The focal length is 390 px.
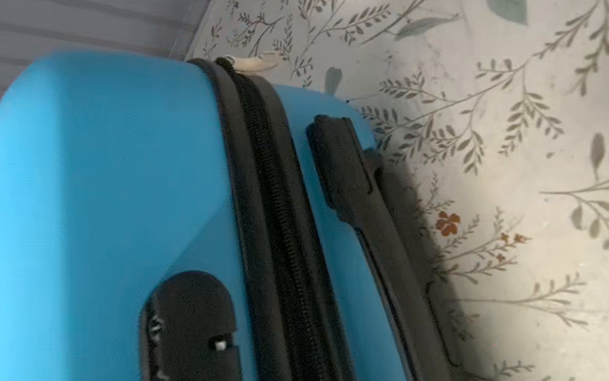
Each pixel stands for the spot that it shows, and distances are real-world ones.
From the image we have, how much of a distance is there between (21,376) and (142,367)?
1.61 inches

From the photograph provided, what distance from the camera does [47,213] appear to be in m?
0.134

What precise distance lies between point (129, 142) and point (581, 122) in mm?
192

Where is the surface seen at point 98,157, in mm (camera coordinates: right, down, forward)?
(-80, -12, 145)

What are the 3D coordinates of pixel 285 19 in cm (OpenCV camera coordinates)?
(-1.8, -14.3, 34.4)

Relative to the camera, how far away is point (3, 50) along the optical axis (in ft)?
1.544

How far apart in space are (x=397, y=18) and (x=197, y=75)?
13.8 cm

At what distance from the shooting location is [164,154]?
0.514 ft

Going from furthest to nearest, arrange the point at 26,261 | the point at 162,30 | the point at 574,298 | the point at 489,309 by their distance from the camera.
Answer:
the point at 162,30, the point at 489,309, the point at 574,298, the point at 26,261

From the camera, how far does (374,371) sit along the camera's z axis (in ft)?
0.510

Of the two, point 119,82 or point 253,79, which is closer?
point 119,82

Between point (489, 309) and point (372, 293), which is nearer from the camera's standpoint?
point (372, 293)

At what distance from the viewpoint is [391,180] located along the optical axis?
0.826ft

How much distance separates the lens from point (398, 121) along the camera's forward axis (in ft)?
0.820

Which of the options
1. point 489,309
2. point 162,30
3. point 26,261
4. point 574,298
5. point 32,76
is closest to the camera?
point 26,261

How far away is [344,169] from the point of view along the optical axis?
18.2 cm

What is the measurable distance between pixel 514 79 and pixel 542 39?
0.019m

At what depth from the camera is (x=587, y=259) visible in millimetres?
173

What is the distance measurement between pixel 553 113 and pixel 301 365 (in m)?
0.153

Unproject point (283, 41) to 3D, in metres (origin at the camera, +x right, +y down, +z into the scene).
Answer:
(-0.020, -0.126, 0.347)

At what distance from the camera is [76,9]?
0.455 m

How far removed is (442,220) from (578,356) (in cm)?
8.5

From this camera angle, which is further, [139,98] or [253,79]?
[253,79]
